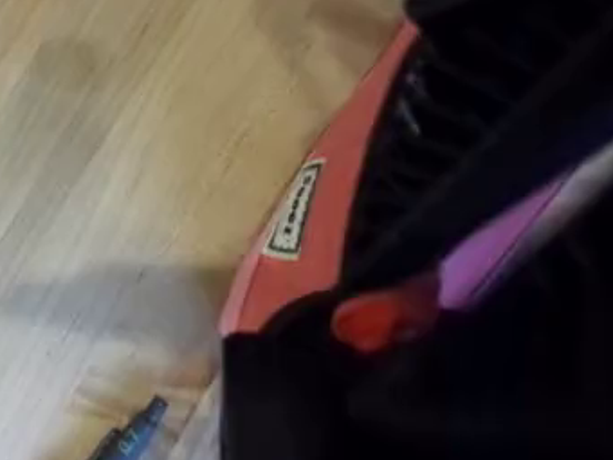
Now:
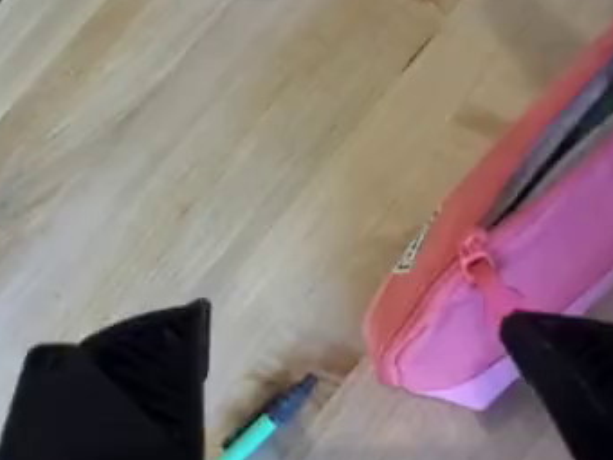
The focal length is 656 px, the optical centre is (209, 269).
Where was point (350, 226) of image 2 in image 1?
[185, 176]
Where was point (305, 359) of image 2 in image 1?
[143, 379]
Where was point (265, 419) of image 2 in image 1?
out of view
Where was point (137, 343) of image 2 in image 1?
on the gripper
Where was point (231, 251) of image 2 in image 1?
[17, 227]
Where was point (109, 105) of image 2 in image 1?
out of view
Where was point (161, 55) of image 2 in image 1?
out of view
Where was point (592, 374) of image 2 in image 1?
on the gripper
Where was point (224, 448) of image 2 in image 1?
out of view
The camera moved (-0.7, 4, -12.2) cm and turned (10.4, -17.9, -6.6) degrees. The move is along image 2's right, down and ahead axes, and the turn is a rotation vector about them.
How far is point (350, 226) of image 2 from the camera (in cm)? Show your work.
In image 1: (185, 176)
Lens distortion: small
With the camera's turn undone = (185, 176) rotated by (-10.4, 17.9, 6.6) degrees = (398, 305)
Parallax in y = 305 - 226 = 79 px
Pixels from centre = 305 - 269 = 36 px
Depth = (focal length × move down - pixels from centre × move ahead) / parallax = (656 × 4 - 36 × (-12.2)) / 79 = (2624 - (-439.2)) / 79 = 3063.2 / 79 = 38.8 cm
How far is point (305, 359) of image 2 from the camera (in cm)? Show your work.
In image 1: (143, 379)
Lens distortion: small
With the camera's turn undone = (143, 379) rotated by (-10.4, 17.9, 6.6) degrees = (332, 513)
Parallax in y = 513 - 359 = 154 px
Pixels from centre = 513 - 269 = 244 px
Depth = (focal length × move down - pixels from centre × move ahead) / parallax = (656 × 4 - 244 × (-12.2)) / 154 = (2624 - (-2976.8)) / 154 = 5600.8 / 154 = 36.4 cm
